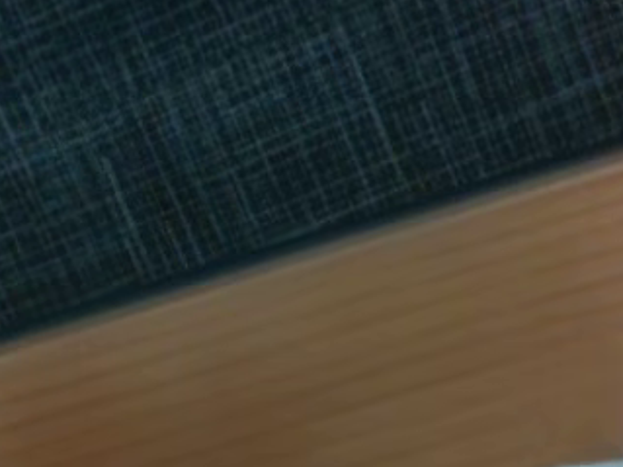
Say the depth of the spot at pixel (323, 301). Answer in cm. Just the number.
19.6
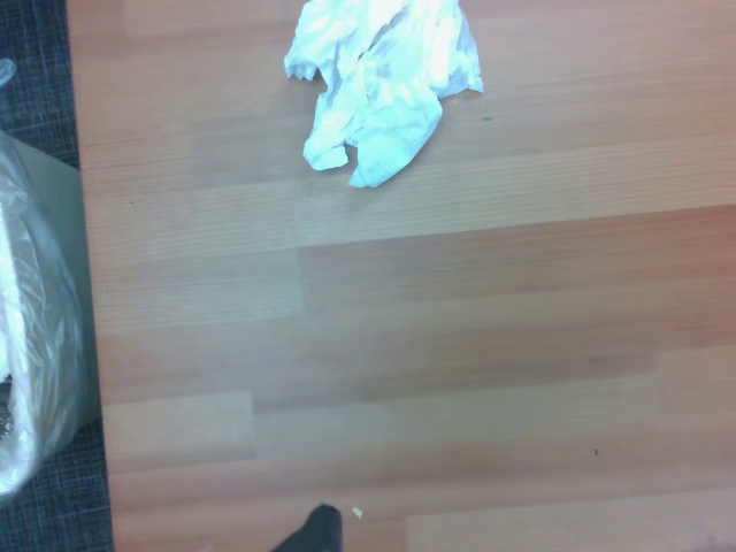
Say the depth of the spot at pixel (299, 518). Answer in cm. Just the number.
50.1
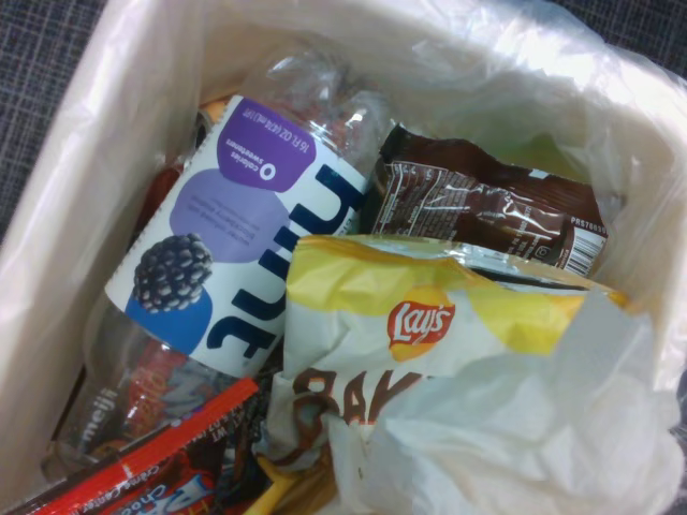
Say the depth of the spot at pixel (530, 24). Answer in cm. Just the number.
26.0
